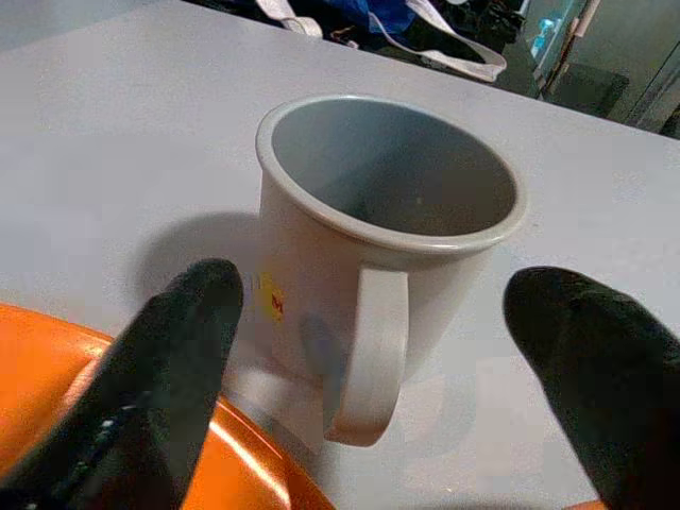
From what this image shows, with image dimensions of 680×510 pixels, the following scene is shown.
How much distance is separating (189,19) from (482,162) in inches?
15.68

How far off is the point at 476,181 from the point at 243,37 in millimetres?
354

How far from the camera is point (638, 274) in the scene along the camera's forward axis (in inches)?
9.85

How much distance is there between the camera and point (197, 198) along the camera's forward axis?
0.727 ft

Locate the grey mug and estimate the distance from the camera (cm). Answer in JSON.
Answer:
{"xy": [387, 243], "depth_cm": 10.5}

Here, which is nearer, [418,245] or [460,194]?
[418,245]

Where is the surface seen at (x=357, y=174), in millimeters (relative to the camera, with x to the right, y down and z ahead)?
(7, -31, 173)

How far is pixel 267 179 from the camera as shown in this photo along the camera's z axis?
118mm

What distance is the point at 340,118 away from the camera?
0.513 ft

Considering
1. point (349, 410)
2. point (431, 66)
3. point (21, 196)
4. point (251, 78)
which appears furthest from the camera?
point (431, 66)

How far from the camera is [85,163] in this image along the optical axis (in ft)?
0.740

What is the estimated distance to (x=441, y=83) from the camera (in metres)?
0.434

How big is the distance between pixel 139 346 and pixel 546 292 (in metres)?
0.075

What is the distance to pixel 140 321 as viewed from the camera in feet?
0.229

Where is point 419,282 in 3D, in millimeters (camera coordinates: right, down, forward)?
(21, 8, 115)

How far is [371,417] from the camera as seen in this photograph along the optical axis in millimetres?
99

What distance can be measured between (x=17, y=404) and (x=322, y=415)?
89 mm

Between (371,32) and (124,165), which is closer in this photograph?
(124,165)
